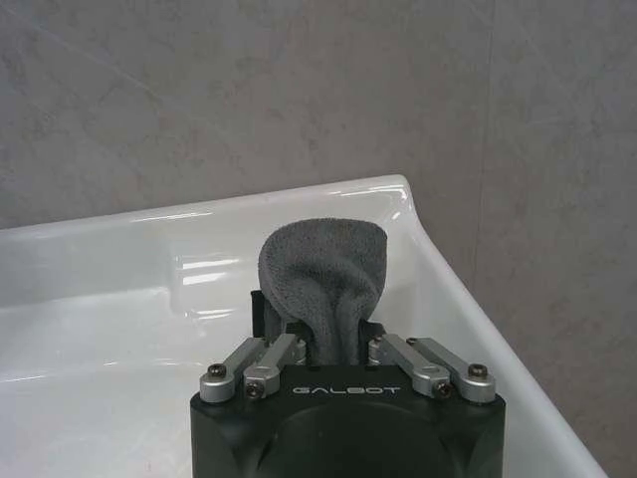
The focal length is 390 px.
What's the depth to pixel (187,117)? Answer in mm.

roughly 308 millimeters

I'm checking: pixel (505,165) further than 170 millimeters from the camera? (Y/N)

Y

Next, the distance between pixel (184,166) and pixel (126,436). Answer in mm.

roughly 205 millimeters

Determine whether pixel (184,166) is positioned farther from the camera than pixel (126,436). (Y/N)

Y

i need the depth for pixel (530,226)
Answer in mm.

roughly 386 millimeters

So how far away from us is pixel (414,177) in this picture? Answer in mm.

roughly 352 millimeters

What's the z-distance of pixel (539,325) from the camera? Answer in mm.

roughly 450 millimeters

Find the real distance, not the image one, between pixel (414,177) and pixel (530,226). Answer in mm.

roughly 138 millimeters

